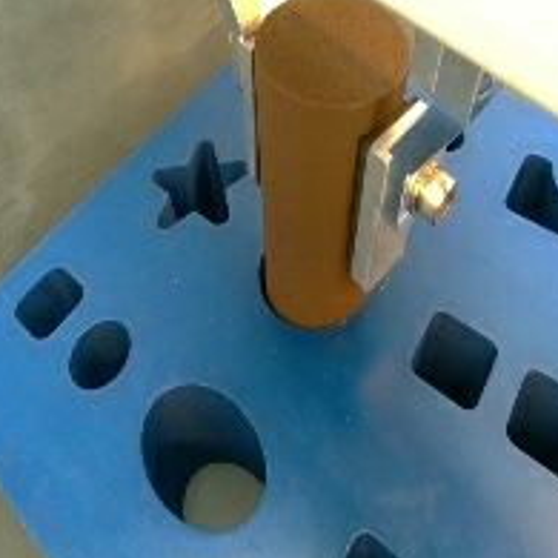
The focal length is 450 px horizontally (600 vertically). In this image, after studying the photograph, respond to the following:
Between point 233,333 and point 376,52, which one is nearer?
point 376,52

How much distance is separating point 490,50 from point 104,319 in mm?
147

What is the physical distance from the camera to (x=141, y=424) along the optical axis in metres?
0.147

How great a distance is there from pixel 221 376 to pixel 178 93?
0.636 feet

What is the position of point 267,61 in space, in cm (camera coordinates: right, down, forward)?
(-0.3, -4.2, 11.8)

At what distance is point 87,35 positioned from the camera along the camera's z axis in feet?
0.894

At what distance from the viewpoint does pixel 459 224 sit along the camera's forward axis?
0.175 m

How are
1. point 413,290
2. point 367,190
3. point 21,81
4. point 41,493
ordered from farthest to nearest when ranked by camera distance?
point 21,81, point 413,290, point 41,493, point 367,190

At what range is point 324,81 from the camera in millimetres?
114

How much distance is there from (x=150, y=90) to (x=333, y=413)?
0.217 m

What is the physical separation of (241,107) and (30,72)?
0.126 metres

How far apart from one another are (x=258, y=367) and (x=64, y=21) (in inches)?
8.37

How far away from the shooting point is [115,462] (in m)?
0.141

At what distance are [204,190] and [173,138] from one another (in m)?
0.024

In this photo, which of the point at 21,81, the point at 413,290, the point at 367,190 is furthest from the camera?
the point at 21,81

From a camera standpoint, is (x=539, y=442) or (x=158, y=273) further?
(x=158, y=273)

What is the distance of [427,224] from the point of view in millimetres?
177

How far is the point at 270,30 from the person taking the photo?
0.408ft

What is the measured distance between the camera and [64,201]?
0.265 metres

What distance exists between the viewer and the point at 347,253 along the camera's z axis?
142 mm

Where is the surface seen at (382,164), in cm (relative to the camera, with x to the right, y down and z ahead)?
(2.5, -2.1, 11.0)

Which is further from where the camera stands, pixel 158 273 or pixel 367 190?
pixel 158 273

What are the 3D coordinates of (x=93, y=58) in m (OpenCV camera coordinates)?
(-0.112, -0.099, 0.274)
